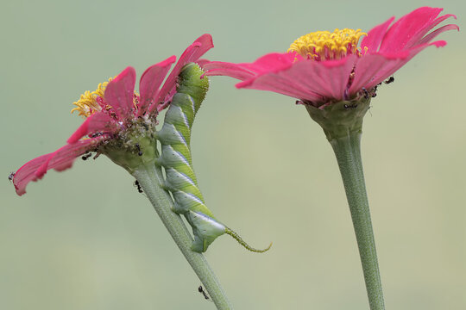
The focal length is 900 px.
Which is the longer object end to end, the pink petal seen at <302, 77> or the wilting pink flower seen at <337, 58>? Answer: the wilting pink flower
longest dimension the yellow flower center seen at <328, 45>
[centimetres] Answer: ~2.2 centimetres
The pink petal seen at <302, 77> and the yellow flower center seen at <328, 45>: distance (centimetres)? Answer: ~3.0 centimetres
